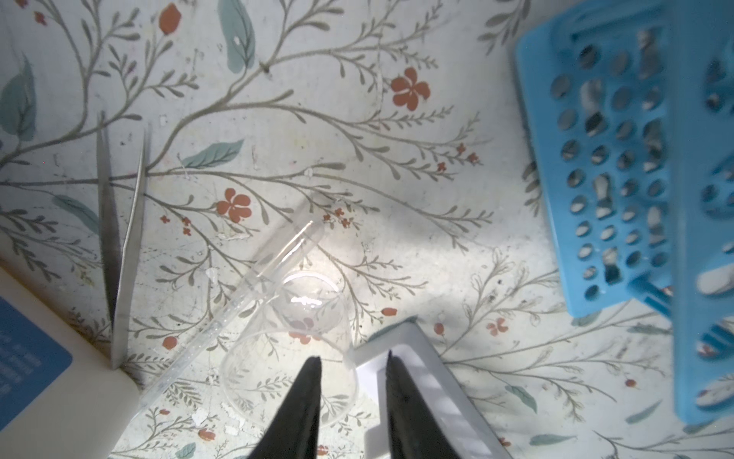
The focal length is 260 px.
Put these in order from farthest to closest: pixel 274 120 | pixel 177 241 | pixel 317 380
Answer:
pixel 177 241 → pixel 274 120 → pixel 317 380

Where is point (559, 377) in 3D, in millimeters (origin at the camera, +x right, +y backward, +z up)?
(128, -160, -89)

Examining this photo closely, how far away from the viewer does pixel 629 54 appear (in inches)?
3.55

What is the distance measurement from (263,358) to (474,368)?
0.420 feet

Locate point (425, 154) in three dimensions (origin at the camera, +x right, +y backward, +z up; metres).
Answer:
(0.031, -0.112, 0.028)

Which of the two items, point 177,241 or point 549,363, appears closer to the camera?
point 177,241

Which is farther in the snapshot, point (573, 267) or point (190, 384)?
point (190, 384)

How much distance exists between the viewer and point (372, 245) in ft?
0.419

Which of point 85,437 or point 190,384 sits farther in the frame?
point 190,384

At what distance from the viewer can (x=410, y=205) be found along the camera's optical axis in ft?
0.395

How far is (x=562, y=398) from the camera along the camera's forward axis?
0.546 ft

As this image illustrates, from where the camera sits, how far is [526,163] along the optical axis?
11.3cm

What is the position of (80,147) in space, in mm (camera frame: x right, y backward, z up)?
(-119, -112, 31)

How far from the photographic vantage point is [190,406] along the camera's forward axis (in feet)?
0.560

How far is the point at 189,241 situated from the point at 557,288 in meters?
0.192

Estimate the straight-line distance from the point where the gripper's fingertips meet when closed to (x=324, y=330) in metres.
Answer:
0.055

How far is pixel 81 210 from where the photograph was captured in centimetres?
12.2

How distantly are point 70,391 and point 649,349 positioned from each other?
12.37 inches

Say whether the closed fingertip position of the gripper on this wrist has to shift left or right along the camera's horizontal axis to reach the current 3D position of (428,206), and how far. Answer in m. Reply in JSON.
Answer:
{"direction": "right", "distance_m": 0.036}

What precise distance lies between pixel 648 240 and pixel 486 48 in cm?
10.9

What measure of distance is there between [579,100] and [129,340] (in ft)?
0.809

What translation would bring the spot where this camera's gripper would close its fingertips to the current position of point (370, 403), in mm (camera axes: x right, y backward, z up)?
(12, -75, -60)

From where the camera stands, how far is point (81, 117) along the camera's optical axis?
0.352 feet

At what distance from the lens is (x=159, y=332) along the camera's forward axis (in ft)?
0.486

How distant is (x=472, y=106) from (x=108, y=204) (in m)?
0.168

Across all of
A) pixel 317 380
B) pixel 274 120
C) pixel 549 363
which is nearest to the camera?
pixel 317 380

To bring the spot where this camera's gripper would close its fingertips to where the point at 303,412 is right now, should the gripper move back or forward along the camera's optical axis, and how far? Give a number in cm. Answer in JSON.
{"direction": "back", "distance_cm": 2.7}
